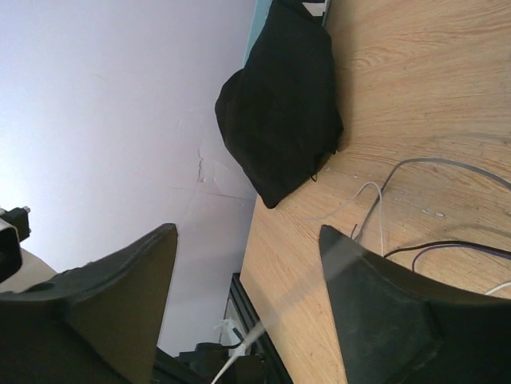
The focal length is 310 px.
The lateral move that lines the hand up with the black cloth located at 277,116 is 3 centimeters right.
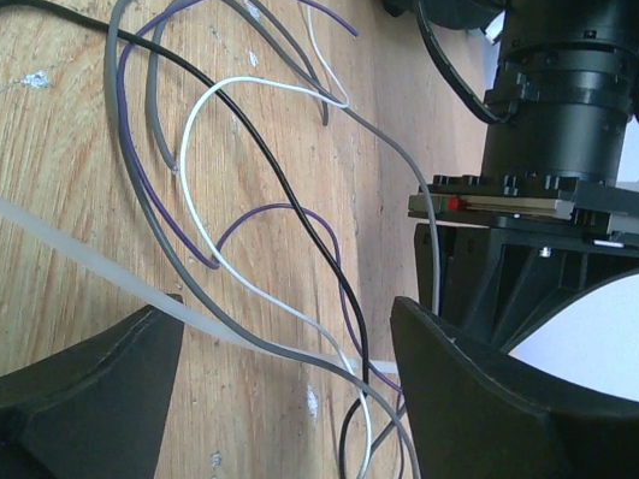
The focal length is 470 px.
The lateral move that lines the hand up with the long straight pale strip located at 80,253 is 6 centimeters left.
